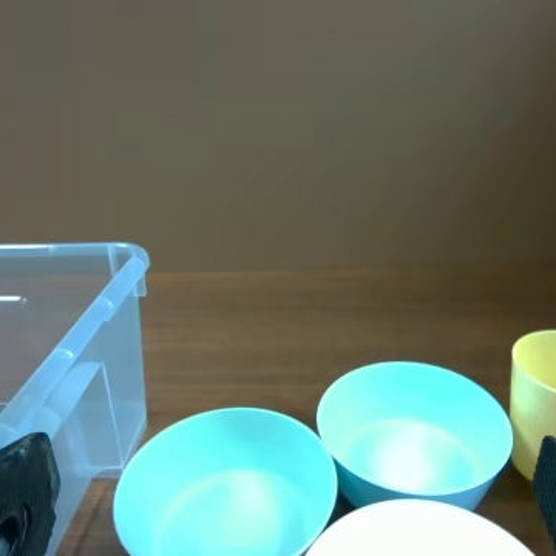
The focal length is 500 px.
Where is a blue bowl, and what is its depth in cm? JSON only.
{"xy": [226, 493], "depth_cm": 31.6}
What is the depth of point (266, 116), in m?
0.561
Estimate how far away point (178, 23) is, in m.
0.515
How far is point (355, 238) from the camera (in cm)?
63.1
